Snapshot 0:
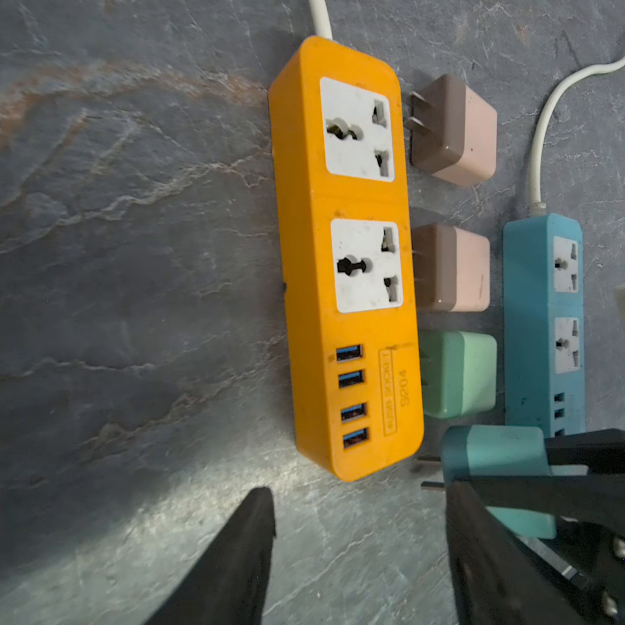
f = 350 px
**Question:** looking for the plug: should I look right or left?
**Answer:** Right

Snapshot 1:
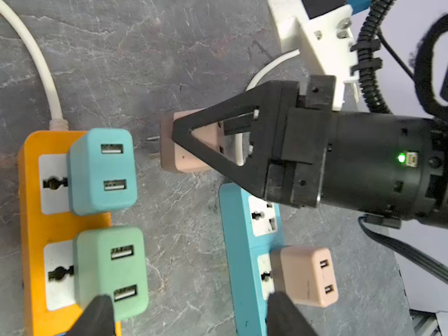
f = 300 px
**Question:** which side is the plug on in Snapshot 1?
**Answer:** Left

